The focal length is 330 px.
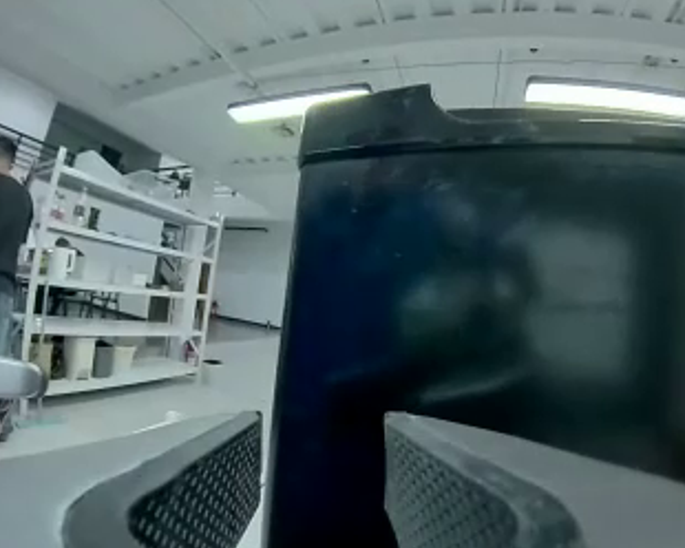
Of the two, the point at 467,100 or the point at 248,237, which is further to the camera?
the point at 248,237

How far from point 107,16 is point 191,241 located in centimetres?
265.7

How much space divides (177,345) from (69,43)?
3.421 meters

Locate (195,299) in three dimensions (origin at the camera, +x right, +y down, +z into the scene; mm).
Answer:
(-1804, 328, 3897)

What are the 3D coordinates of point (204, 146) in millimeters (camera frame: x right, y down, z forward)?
(-1684, -1550, 3721)

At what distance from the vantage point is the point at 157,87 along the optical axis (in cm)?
251.0

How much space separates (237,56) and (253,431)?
2831 mm

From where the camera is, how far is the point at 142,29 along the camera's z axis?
1886 millimetres

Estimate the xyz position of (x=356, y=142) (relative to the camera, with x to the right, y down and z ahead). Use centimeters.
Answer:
(0.6, -5.5, 13.4)

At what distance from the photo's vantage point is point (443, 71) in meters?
2.216

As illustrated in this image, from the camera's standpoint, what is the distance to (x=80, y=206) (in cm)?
226.7

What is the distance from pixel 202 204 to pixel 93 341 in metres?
2.260

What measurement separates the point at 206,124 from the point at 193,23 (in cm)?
137.4

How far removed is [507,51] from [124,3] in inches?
104.16

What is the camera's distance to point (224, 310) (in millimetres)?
5233

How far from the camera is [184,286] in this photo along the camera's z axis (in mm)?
3832

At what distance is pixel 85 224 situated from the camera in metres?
2.319

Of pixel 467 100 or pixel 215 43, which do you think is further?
pixel 467 100

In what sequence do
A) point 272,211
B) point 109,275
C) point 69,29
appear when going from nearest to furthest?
point 69,29
point 109,275
point 272,211

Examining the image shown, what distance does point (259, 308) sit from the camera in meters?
5.038

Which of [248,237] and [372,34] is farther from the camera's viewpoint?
[248,237]

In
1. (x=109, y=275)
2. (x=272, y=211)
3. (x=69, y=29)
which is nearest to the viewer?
(x=69, y=29)

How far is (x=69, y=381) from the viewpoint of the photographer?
2.294 metres
